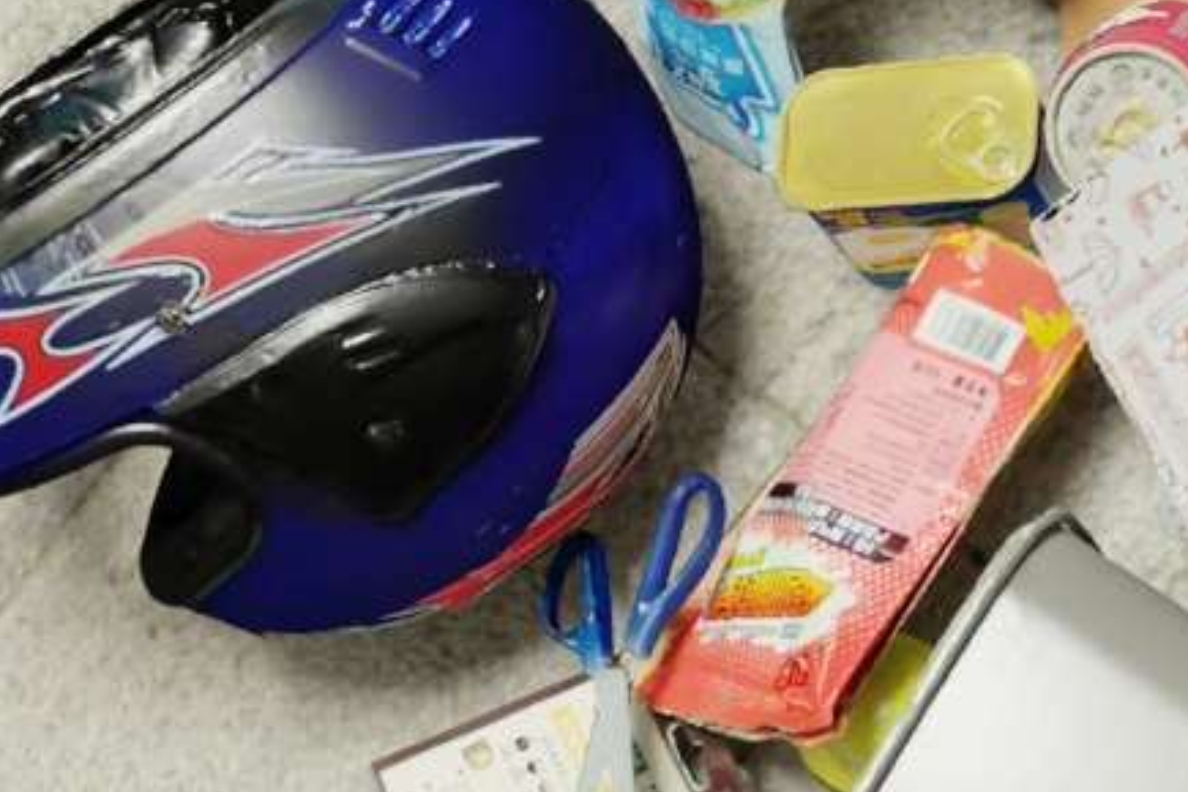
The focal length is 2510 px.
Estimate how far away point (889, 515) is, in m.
0.882
